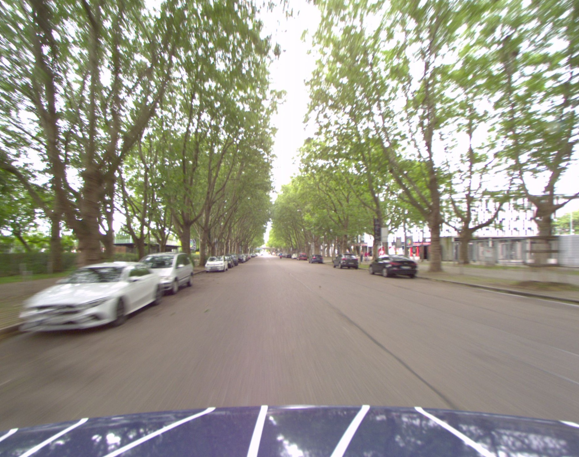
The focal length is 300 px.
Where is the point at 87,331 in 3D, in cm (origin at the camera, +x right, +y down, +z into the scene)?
(-408, 206, 554)

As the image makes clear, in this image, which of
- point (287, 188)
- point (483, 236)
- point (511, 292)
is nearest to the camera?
point (511, 292)

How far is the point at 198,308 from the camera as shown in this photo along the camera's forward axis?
8.91 m

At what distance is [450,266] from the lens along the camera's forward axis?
2757 cm

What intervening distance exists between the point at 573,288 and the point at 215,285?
14989 millimetres

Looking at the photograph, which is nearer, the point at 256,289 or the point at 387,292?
the point at 387,292

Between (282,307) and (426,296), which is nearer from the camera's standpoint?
(282,307)

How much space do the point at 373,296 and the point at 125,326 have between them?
8.22 metres

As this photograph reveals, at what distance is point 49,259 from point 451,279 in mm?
28880

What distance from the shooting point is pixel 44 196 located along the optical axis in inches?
1112

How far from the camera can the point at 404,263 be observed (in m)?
17.9

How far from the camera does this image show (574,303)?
32.4 ft

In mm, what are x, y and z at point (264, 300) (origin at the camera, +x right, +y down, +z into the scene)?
(-909, 2536, 10270)

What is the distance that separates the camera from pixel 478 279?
54.2 feet

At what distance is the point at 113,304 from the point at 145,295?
1910mm

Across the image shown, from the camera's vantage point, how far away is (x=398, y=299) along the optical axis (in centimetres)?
1045

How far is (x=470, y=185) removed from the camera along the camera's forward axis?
28890mm

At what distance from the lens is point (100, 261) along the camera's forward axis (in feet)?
37.6

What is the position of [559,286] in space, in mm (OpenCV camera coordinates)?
(10915, 2438, 13049)

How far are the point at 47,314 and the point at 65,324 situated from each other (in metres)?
0.55

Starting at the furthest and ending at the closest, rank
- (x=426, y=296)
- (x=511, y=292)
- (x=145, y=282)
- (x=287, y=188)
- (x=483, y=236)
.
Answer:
(x=287, y=188) > (x=483, y=236) > (x=511, y=292) > (x=426, y=296) > (x=145, y=282)

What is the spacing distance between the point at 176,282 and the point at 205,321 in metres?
5.26

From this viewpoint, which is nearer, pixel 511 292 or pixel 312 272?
pixel 511 292
